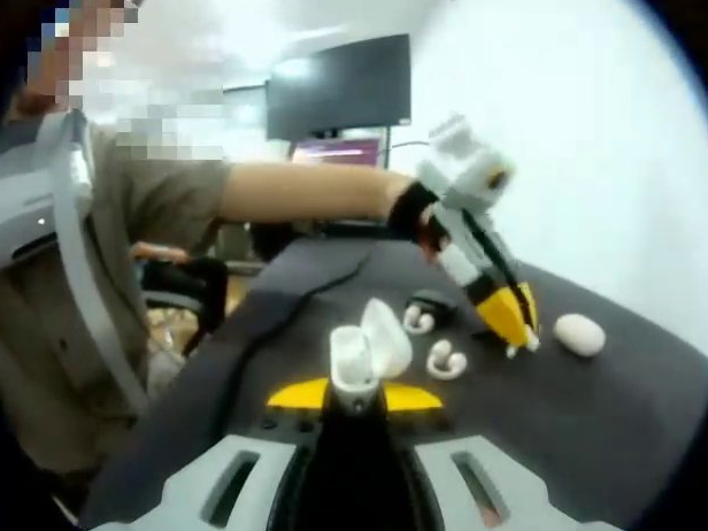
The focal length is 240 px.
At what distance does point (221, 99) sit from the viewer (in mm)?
2023

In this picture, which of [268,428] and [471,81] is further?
[471,81]

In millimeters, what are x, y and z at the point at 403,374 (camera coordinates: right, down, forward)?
(33, 71, 146)

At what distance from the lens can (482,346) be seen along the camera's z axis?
178 mm

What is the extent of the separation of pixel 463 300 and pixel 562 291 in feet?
0.908

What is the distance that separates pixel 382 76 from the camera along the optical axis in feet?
2.013

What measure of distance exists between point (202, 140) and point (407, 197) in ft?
9.874

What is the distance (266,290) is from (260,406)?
19.0 cm

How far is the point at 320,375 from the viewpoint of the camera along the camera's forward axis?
142 millimetres

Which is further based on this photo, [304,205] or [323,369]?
[304,205]

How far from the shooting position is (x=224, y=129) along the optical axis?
2212mm

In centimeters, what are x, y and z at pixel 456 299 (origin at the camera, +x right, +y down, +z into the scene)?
(13.0, 4.3, 28.8)

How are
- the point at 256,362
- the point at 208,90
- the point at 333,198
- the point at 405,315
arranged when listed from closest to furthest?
1. the point at 256,362
2. the point at 405,315
3. the point at 333,198
4. the point at 208,90

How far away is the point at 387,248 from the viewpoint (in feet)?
2.069

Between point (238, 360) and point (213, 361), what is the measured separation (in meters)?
0.019

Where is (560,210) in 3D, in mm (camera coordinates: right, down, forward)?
(555, -151, 471)

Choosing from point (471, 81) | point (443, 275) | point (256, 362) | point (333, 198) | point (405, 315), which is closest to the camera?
point (256, 362)

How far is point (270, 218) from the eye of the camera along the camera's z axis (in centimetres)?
27.6

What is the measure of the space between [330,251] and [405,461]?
20.23 inches

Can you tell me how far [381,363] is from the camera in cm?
10.0

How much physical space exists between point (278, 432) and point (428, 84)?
5.840ft

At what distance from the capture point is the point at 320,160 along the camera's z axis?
0.858 m

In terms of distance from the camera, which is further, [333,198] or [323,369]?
[333,198]
